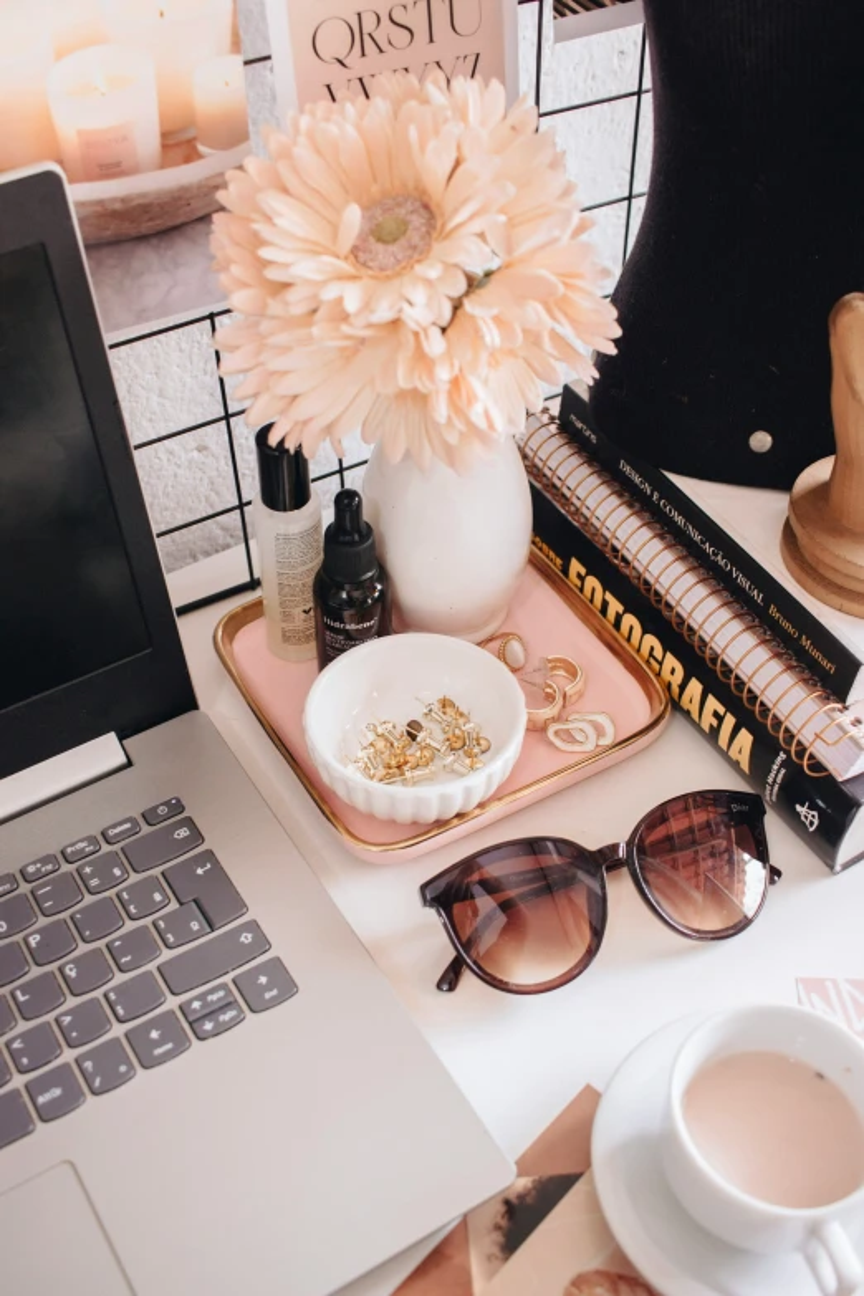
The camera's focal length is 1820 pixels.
The span of the black dropper bottle @ 350,583 from edge to edge is 0.034 metres.
The span of the pink ceramic tray @ 537,758 from edge to edge is 0.138 metres.
The span of the white ceramic bowl @ 401,702 from edge to edge is 0.104 metres.
The span of the white ceramic vase @ 451,538 from edge to edge is 0.085 metres.
The span of the white skincare bottle @ 287,547 from edge to edge is 0.030 metres.
In the real world, the longest dimension of the white skincare bottle @ 287,547 is about 0.113 metres.
